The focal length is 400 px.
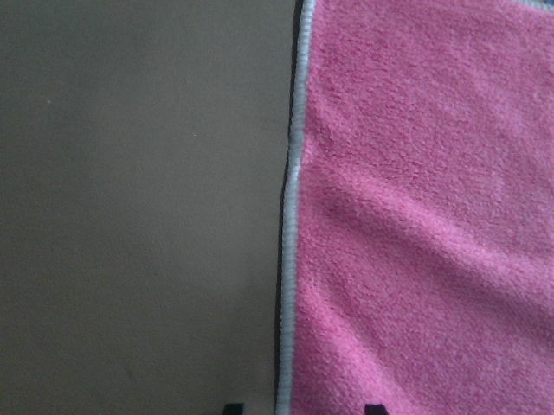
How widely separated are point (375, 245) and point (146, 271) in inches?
3.83

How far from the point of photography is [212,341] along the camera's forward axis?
0.532 ft

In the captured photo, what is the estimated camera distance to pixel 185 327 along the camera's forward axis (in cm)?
16.1

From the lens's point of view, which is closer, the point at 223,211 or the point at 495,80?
the point at 223,211

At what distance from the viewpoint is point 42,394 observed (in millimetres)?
148

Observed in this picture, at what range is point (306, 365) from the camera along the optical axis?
163 millimetres

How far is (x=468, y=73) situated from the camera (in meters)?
0.201

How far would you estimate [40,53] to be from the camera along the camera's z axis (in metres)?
0.165

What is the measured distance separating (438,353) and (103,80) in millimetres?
185

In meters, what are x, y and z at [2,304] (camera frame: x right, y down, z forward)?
(-0.103, 0.036, 0.150)

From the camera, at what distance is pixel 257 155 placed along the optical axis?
17.6 cm

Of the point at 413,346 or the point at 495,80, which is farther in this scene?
the point at 495,80

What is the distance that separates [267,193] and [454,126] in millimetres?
97

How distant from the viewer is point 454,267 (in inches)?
7.16

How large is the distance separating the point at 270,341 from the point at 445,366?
0.078 m

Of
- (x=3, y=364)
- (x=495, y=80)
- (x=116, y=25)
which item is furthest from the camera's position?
(x=495, y=80)

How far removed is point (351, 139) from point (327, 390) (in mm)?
108

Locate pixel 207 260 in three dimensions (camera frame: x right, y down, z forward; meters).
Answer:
(-0.029, 0.021, 0.166)

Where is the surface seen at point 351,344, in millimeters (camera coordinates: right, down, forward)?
(31, 56, 169)

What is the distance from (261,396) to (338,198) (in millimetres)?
88

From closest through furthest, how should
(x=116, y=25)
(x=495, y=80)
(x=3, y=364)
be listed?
(x=3, y=364) → (x=116, y=25) → (x=495, y=80)

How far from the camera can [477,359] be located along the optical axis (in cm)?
17.8
